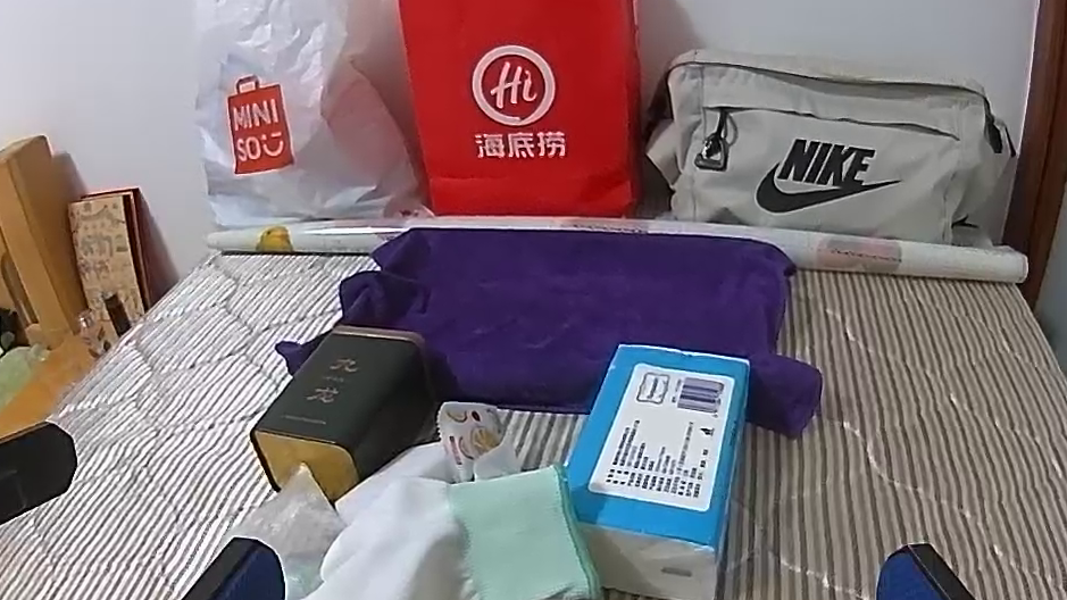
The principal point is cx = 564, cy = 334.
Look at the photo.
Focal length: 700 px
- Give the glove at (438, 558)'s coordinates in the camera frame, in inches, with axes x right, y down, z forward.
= (-2.6, 3.9, 12.3)
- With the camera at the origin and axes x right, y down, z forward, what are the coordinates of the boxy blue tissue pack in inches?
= (1.5, 2.5, 14.7)
